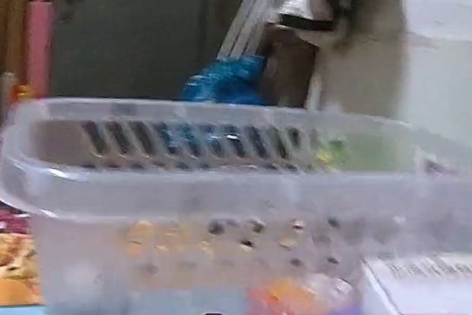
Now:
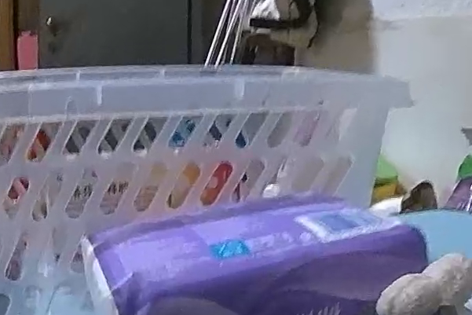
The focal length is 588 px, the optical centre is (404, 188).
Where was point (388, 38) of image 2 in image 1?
[421, 54]
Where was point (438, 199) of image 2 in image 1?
hidden
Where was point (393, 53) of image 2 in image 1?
[424, 70]
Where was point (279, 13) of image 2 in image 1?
[311, 14]
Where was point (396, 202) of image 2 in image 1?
hidden
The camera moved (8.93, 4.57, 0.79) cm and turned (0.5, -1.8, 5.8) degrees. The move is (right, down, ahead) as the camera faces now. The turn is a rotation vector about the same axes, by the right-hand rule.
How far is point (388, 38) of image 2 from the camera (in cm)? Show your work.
Match in image 1: (421, 54)
Lens distortion: small
With the camera's turn undone = (421, 54) rotated by (-0.5, 1.8, -5.8) degrees = (426, 57)
Shift in x = 426 - 388 = 38 px
Pixels from centre = 426 - 404 = 22 px
Depth = (focal length * move right - pixels from centre * move ahead) / shift = (588 * 8.93 - 22 * 0.79) / 38 = (5250.84 - 17.38) / 38 = 5233.46 / 38 = 137.7 cm
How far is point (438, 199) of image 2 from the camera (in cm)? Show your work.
Match in image 1: hidden, so can't triangulate
Depth ≈ 127.9 cm
